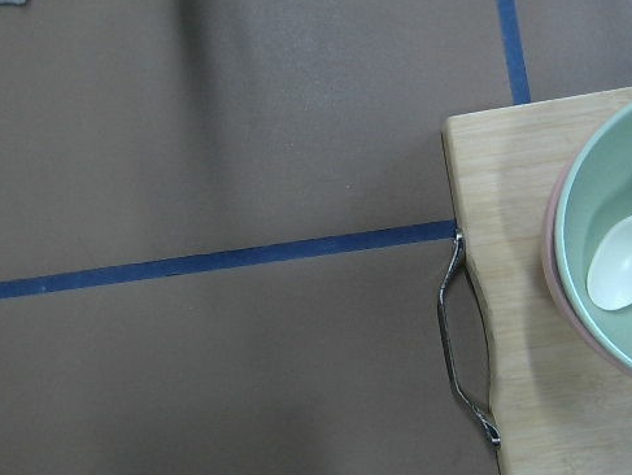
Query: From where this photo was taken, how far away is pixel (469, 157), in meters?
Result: 0.333
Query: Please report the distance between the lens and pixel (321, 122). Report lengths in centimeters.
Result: 35.4
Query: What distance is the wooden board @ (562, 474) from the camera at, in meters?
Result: 0.308
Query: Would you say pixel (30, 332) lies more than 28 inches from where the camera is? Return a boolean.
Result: false
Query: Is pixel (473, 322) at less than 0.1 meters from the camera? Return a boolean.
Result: false
